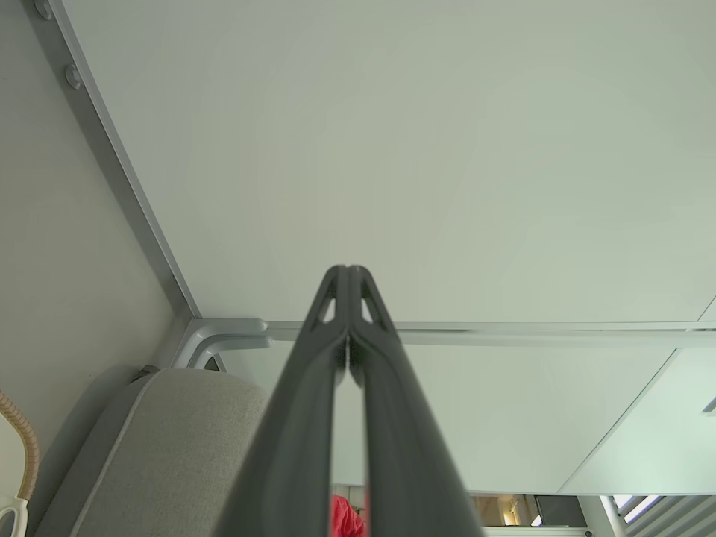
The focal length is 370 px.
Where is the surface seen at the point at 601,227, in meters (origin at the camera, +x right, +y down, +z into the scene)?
(0.428, -0.074, 0.652)

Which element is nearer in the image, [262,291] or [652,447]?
[262,291]

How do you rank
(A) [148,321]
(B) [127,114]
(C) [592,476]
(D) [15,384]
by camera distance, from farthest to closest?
(C) [592,476], (A) [148,321], (B) [127,114], (D) [15,384]

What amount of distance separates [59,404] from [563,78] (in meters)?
0.895

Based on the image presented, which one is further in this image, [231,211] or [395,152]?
[231,211]

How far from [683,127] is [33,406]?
103.8 cm

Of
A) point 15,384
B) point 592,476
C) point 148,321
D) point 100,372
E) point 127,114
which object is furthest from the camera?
point 592,476

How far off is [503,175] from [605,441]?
1044mm

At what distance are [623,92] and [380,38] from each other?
13.56 inches

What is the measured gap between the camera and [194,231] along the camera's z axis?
69.1cm

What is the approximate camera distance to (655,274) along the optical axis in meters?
0.720

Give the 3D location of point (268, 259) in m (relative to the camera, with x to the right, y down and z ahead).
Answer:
(-0.179, -0.020, 0.731)

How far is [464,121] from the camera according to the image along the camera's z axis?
0.540 meters

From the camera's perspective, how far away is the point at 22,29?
1.512 feet

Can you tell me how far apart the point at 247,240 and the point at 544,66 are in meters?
0.556

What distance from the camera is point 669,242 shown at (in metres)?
0.668

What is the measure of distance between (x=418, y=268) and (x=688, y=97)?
47.9 cm

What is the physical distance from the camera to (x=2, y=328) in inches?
17.77

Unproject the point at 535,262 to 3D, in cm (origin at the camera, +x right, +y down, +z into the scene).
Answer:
(34.0, -1.3, 71.2)

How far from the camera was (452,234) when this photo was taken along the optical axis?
2.227 feet

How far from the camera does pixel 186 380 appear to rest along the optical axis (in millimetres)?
615

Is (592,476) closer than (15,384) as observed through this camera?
No

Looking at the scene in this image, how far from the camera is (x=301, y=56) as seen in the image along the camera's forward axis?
0.487 meters
